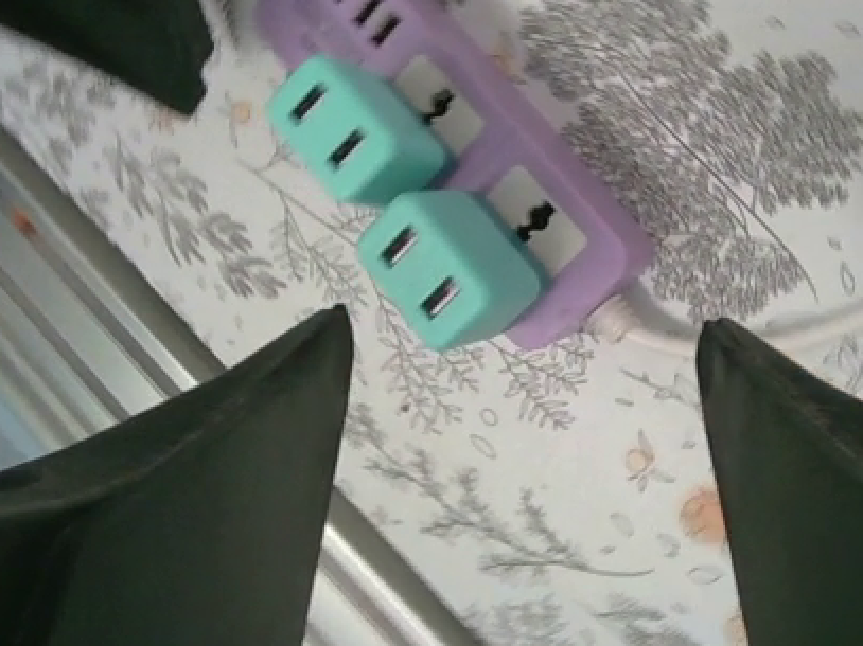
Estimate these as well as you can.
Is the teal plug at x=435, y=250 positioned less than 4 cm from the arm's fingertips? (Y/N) N
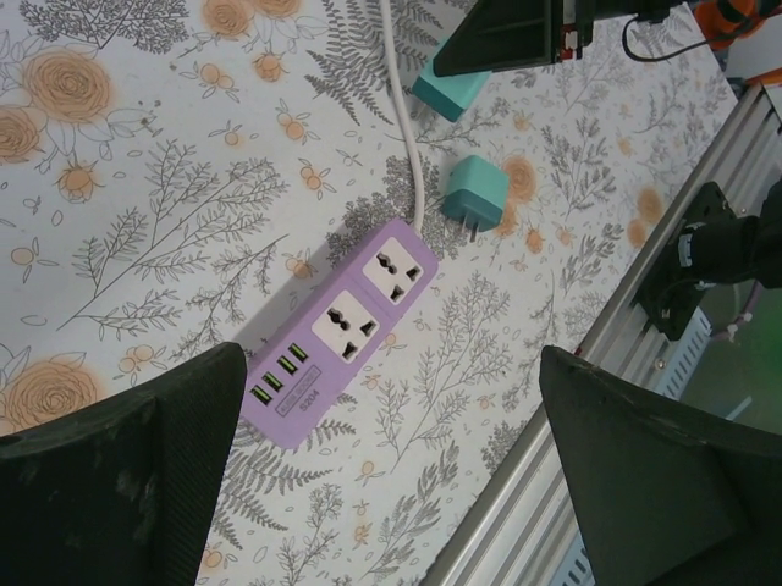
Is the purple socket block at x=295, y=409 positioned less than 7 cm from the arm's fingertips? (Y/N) N
